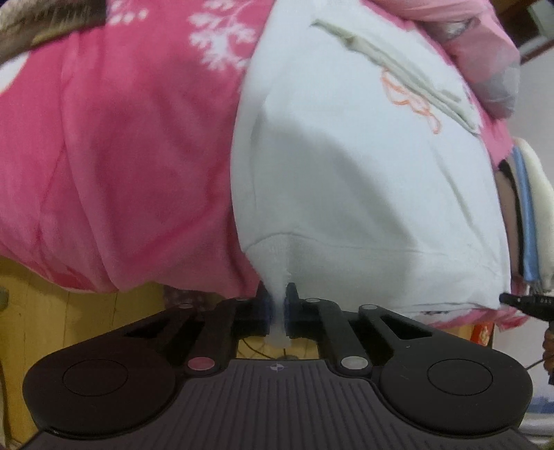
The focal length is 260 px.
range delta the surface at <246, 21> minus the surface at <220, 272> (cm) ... 4
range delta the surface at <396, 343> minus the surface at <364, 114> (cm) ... -18
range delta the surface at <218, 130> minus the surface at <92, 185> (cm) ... 5
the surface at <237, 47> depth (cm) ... 20
